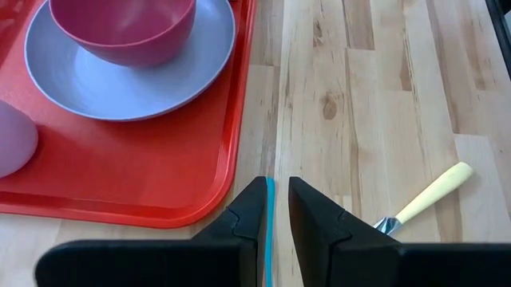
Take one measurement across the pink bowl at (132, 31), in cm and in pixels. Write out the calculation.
Real span ≈ 12.6 cm
Edge pixels: (67, 33), (189, 33)
Span in pixels = 189 − 67 = 122 px
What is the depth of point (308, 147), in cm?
30.8
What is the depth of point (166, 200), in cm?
27.9
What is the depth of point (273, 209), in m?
0.28
